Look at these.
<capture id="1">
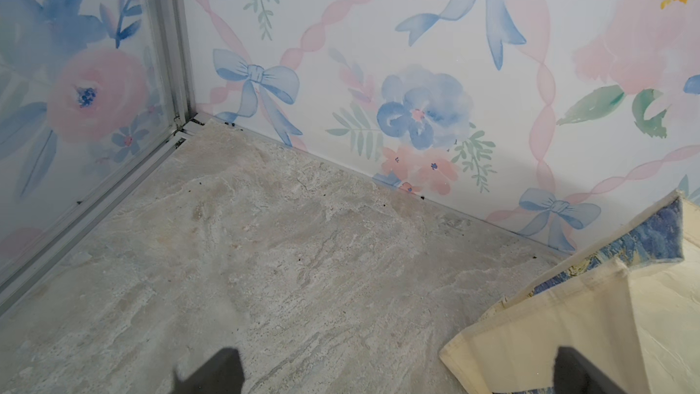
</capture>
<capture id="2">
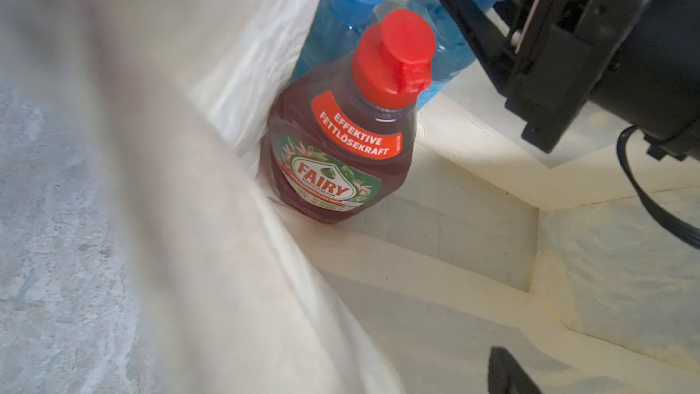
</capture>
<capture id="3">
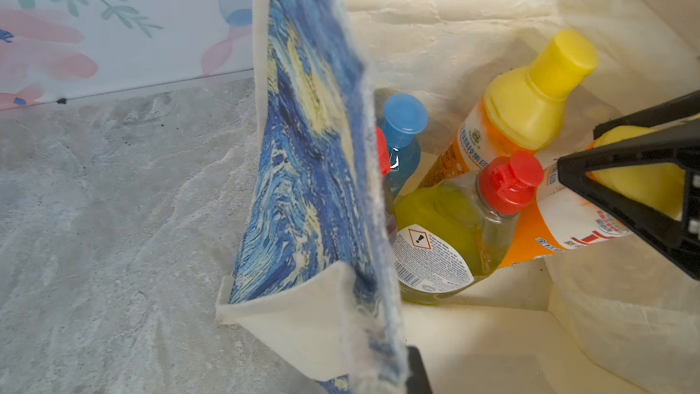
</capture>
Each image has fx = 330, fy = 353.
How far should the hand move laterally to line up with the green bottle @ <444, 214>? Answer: right by 3.1cm
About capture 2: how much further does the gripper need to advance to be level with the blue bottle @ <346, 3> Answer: 12.2cm
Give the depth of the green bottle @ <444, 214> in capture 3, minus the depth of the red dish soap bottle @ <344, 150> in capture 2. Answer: 6.6cm
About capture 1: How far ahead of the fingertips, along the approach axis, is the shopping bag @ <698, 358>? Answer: 17.3cm
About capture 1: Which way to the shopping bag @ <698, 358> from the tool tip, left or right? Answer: right
